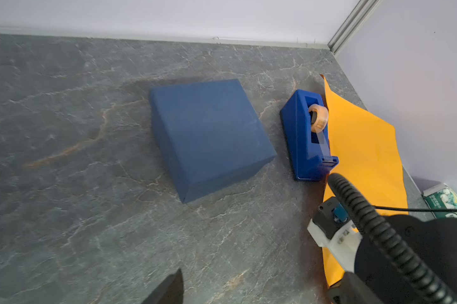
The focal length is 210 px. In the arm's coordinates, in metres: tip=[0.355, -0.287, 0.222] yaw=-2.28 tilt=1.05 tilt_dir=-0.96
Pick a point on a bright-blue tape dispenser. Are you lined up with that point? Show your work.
Bright-blue tape dispenser: at (309, 137)
Spot straight below the gripper: (187, 296)
Error right in the image ≈ 0.165 m
Error up in the image ≈ 0.226 m
Image right, in the arm's axes = (cos(yaw), sin(yaw)) = (cos(-2.28), sin(-2.28)) = (-0.651, -0.759)
Image up, in the arm's axes = (-sin(yaw), cos(yaw)) = (0.759, -0.651)
Move = error right * image right + error up * image up = 0.165 * (-0.651, -0.759) + 0.226 * (0.759, -0.651) = (0.064, -0.272) m
New position = tip + move = (0.355, -0.287) + (0.064, -0.272) = (0.419, -0.559) m
Distance to move = sqrt(0.064^2 + (-0.272)^2) = 0.279 m
Lined up (within 0.02 m)? 0.279 >= 0.02, so no
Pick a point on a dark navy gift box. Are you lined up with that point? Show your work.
Dark navy gift box: at (208, 137)
Spot straight below the gripper: (187, 296)
Error right in the image ≈ -0.010 m (measured in the arm's xy plane; from this camera angle, the point appears right of the landing spot)
Error up in the image ≈ 0.162 m
Image right, in the arm's axes = (cos(yaw), sin(yaw)) = (cos(-2.28), sin(-2.28)) = (-0.651, -0.759)
Image up, in the arm's axes = (-sin(yaw), cos(yaw)) = (0.759, -0.651)
Move = error right * image right + error up * image up = -0.010 * (-0.651, -0.759) + 0.162 * (0.759, -0.651) = (0.129, -0.098) m
New position = tip + move = (0.355, -0.287) + (0.129, -0.098) = (0.484, -0.385) m
Distance to move = sqrt(0.129^2 + (-0.098)^2) = 0.162 m
Lined up (within 0.02 m)? 0.162 >= 0.02, so no
